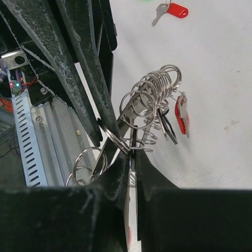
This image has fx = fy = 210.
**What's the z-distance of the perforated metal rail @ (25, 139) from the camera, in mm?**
381

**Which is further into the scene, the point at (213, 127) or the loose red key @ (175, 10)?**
loose red key @ (175, 10)

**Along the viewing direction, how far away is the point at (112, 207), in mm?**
45

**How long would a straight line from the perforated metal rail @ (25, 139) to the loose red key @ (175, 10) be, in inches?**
14.3

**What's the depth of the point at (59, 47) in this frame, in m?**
0.089

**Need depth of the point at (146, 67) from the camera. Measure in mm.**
349

